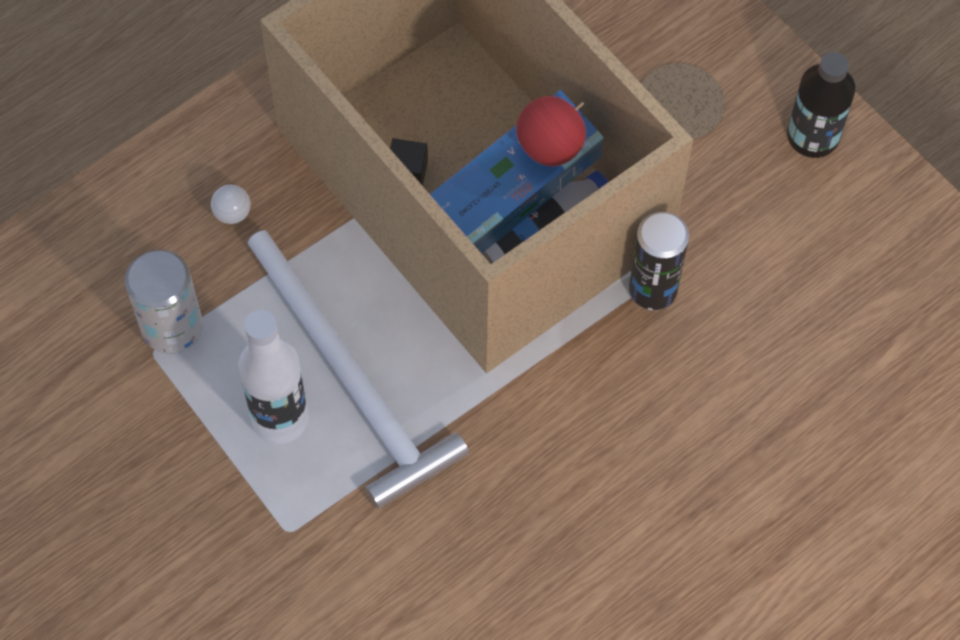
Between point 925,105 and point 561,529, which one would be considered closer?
point 561,529

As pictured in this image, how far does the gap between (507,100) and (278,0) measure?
0.94 m

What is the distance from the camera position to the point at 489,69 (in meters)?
2.37

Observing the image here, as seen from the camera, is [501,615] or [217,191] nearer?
[501,615]

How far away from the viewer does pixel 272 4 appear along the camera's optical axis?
3.19 meters

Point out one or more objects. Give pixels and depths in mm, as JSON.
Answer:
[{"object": "ball", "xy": [230, 204], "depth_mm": 2256}]

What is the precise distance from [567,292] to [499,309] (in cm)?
12.0

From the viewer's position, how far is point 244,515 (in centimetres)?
214.8

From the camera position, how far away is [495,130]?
233.9 centimetres

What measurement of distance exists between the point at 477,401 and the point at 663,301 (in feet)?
0.74

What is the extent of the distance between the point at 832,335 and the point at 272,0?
4.217 feet

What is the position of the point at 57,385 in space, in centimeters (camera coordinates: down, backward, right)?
(6.9, -220.8, -44.7)

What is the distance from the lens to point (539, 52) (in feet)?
7.38

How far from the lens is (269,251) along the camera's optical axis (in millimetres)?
2249

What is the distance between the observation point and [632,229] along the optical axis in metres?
2.17

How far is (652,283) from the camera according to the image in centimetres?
218.7

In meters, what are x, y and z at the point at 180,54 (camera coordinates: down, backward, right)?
(-0.401, -3.152, -0.452)

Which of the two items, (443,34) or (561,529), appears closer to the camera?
(561,529)
